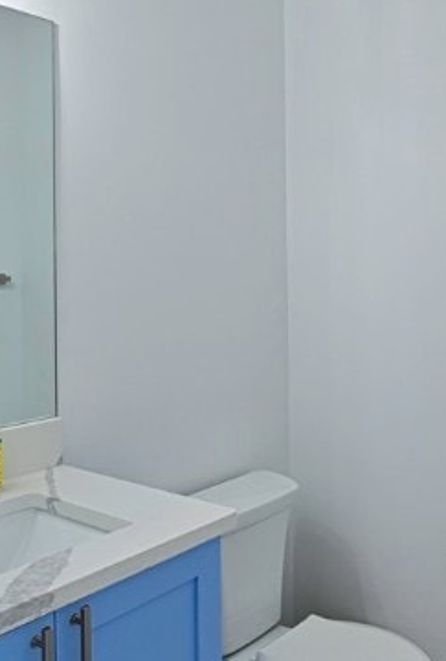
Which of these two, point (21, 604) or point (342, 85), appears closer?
point (21, 604)

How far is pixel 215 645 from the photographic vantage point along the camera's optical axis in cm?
131

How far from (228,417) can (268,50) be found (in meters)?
1.11

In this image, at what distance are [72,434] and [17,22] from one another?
90 cm

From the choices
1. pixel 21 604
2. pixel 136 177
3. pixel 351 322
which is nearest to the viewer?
pixel 21 604

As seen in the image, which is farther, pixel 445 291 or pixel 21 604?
pixel 445 291

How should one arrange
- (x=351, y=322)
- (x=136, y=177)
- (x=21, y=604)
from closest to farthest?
(x=21, y=604), (x=136, y=177), (x=351, y=322)

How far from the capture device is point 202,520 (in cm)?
128

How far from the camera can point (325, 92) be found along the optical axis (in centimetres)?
219

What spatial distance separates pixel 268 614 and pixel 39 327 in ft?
3.10

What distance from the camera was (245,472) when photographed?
7.12ft

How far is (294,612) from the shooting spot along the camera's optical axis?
2.35m

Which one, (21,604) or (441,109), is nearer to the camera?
(21,604)

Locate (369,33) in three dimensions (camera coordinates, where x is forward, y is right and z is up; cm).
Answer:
(208, 42, 85)

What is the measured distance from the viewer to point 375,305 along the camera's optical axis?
2.12 metres

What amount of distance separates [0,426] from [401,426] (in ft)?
3.59

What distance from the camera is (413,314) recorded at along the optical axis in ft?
6.68

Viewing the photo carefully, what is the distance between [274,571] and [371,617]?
45cm

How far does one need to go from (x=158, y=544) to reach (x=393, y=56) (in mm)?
1511

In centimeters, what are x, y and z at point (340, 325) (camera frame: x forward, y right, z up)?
(221, 36, 2)

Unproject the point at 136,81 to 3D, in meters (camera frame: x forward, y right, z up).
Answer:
(1.83, -0.21, 0.61)

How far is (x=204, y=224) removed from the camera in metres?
2.02

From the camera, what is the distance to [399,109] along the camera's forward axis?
2.03 metres
